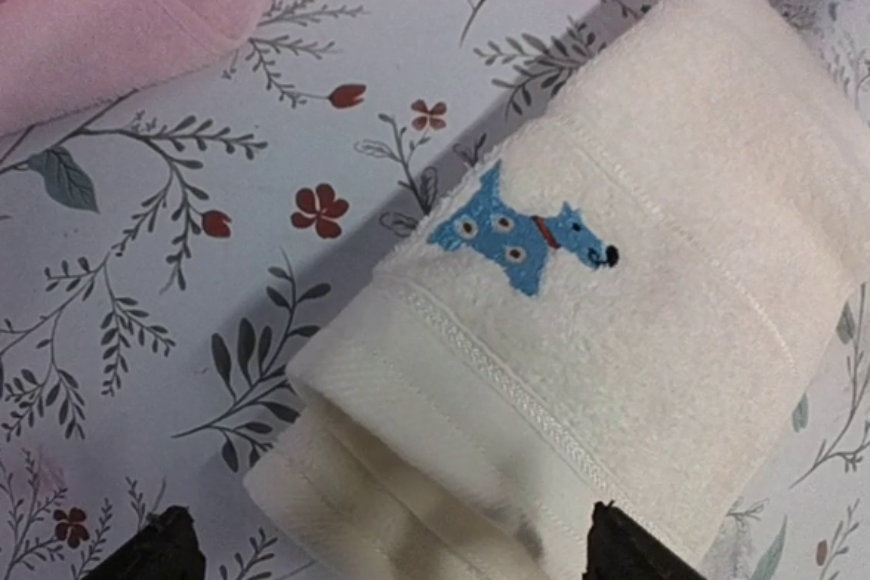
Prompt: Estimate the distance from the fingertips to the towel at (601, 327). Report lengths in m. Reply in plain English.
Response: The gap between the jaw tips and the towel at (601, 327) is about 0.070 meters.

